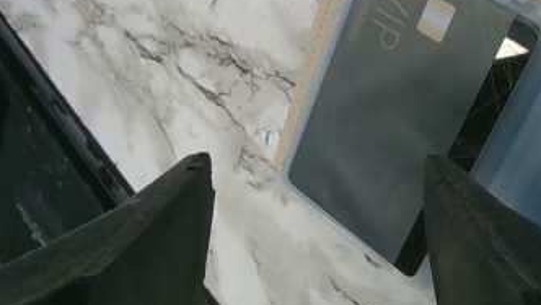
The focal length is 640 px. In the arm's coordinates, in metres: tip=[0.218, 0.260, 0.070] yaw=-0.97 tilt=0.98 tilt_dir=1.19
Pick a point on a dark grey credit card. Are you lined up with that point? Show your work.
Dark grey credit card: at (421, 35)
Where the gripper would land if lowered straight down: (419, 139)
Offset right in the image: about 0.001 m
Offset up in the image: about 0.030 m
Image right, in the arm's axes = (cos(yaw), sin(yaw)) = (cos(-0.97), sin(-0.97)) = (0.565, -0.825)
Image up, in the arm's axes = (-sin(yaw), cos(yaw)) = (0.825, 0.565)
Move = offset right * image right + offset up * image up = 0.001 * (0.565, -0.825) + 0.030 * (0.825, 0.565) = (0.025, 0.016) m
Target = tip + move = (0.218, 0.260) + (0.025, 0.016) = (0.243, 0.276) m
Distance to move = sqrt(0.025^2 + 0.016^2) = 0.030 m
Lined up (within 0.02 m)? 0.030 >= 0.02, so no
